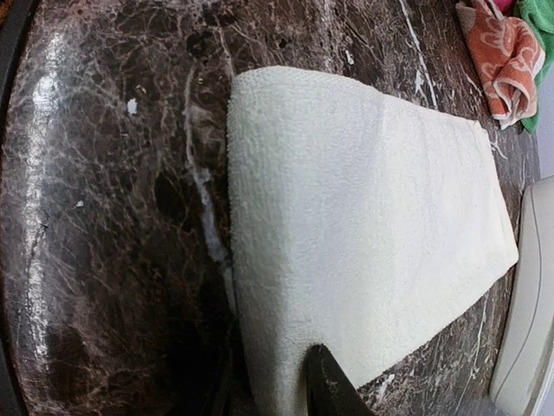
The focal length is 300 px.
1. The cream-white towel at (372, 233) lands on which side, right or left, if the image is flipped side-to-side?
left
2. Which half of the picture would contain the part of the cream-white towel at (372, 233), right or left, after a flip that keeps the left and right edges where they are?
right
